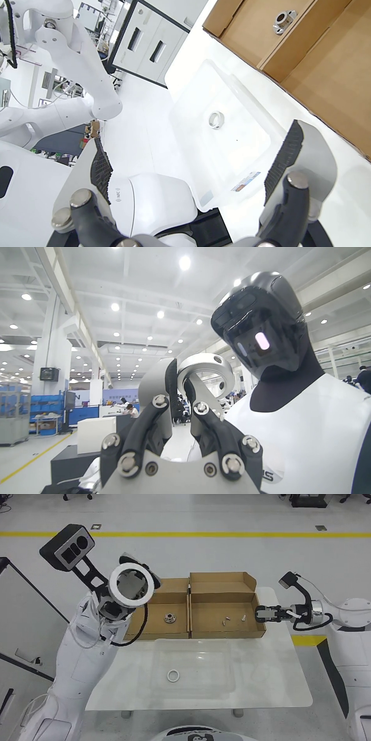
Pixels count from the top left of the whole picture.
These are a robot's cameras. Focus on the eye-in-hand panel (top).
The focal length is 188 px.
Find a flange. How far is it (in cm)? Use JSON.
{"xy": [283, 22], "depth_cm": 39.1}
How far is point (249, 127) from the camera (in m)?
0.421
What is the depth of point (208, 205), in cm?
34.0
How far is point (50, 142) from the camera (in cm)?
425.0
